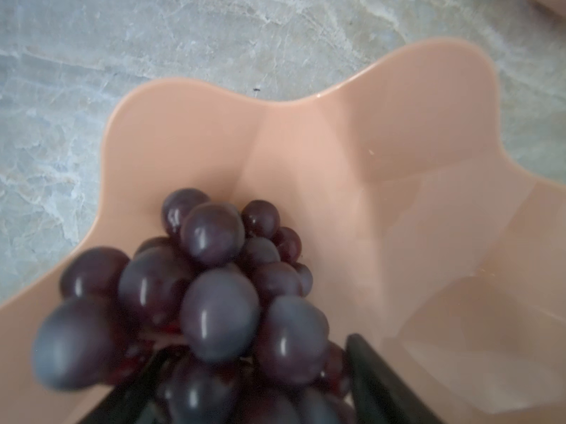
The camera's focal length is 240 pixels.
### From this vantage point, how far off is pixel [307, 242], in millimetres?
134

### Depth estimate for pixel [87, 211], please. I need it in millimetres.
130

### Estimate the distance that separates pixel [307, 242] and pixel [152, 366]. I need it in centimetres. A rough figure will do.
9

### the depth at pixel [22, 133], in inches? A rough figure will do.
5

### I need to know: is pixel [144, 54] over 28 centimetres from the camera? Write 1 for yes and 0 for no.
0

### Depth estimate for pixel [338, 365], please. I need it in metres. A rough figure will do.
0.08

